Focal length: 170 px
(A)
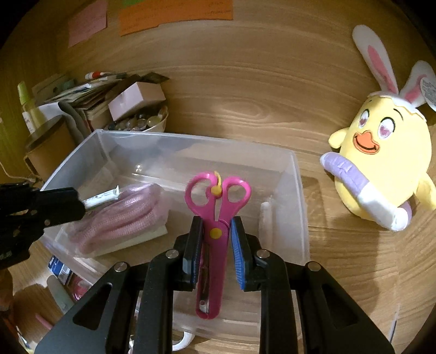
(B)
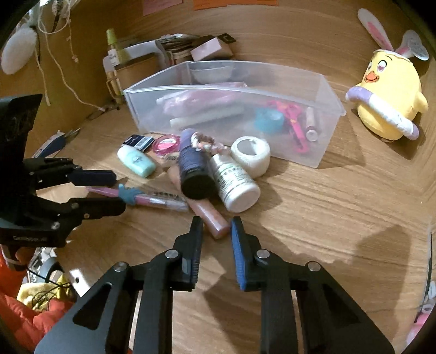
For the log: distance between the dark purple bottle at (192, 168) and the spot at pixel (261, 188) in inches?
2.7 inches.
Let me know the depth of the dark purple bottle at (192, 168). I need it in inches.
4.9 inches.
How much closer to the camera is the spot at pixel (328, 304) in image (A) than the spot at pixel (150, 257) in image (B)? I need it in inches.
2.9 inches.
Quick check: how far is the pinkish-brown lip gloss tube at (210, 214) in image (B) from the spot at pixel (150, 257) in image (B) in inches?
2.4 inches.
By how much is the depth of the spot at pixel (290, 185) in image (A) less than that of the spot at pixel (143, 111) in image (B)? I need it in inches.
2.5 inches.
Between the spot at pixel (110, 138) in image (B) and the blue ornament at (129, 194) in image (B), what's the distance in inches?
6.8 inches.
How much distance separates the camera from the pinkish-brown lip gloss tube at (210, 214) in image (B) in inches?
4.9 inches.
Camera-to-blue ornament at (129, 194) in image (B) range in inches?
5.8 inches.
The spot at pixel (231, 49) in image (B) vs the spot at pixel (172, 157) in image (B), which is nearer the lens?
The spot at pixel (172, 157) in image (B).
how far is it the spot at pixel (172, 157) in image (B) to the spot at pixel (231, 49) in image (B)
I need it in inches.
13.4 inches.
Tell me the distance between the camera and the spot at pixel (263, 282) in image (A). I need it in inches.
2.5 inches.
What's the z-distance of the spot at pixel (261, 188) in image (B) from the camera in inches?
6.0 inches.
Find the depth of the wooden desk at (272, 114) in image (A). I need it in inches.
9.9 inches.
